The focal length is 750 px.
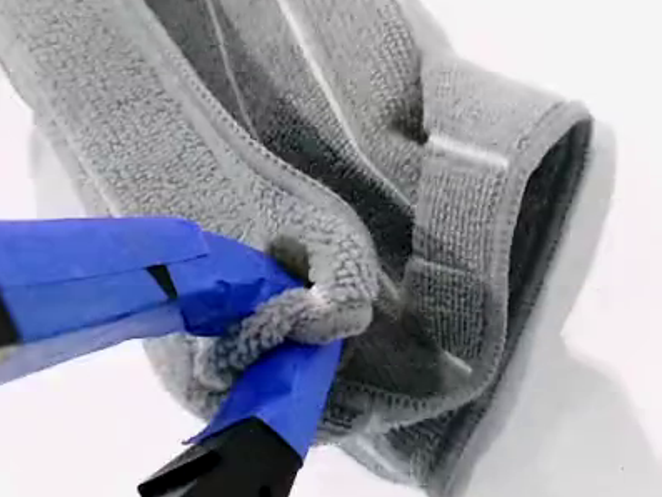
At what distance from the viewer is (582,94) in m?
0.153

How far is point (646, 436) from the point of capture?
154mm

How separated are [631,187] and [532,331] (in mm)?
39

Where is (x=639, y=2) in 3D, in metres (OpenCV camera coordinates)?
(0.061, -0.049, 0.144)

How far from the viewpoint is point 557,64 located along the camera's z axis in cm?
15.5

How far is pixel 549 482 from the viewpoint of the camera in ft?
0.554

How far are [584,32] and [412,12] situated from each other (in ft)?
0.133

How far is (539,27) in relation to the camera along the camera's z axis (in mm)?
156

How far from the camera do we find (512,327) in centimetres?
16.7

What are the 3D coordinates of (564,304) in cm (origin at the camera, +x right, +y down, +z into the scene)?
(5.1, 1.2, 16.2)

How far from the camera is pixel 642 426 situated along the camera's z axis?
154mm

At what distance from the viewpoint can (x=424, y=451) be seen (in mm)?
182

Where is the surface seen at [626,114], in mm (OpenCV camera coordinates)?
(60, -27, 148)

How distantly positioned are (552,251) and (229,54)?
90 millimetres

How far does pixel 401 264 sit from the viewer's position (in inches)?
6.56
